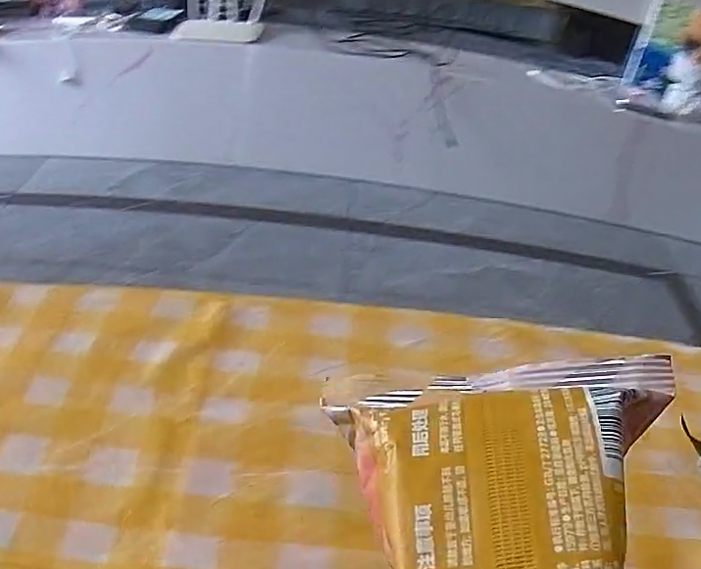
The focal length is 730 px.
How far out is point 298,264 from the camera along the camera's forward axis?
1.431 m

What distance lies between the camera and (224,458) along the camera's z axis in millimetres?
449

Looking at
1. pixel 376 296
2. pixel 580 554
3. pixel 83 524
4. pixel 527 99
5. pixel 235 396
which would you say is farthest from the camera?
pixel 527 99

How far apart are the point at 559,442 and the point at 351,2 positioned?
1811 mm

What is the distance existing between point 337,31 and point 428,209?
1.671 feet

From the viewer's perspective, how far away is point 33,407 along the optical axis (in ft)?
1.534

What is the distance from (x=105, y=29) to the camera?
5.343 ft

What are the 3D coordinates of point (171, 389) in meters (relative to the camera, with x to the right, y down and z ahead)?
(-0.126, 0.067, 0.497)

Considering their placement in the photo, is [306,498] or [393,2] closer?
[306,498]

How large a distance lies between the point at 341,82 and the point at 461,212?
0.412 meters

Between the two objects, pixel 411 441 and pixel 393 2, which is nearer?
pixel 411 441

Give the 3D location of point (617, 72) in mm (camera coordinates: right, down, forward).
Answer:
(678, -595, 1834)

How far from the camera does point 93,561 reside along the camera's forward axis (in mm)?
374

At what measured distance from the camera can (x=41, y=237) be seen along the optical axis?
56.57 inches

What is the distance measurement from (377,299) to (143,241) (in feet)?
1.626

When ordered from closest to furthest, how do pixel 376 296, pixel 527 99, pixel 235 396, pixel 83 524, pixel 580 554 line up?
pixel 580 554
pixel 83 524
pixel 235 396
pixel 376 296
pixel 527 99

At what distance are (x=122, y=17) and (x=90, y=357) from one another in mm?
1447

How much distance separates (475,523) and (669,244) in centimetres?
180.4

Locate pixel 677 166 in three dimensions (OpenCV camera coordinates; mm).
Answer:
(791, -320, 1690)

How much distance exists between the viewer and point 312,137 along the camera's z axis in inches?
66.97

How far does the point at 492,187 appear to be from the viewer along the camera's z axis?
174.8 centimetres

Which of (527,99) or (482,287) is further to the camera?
(527,99)

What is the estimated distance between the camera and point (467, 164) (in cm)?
172.0
